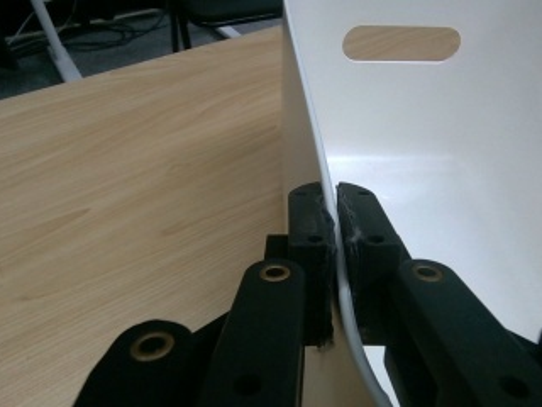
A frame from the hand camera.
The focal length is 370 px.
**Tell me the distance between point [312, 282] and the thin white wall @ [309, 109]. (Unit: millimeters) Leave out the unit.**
77

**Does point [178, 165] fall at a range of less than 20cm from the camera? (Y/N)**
N

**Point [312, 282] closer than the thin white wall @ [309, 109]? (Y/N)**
Y

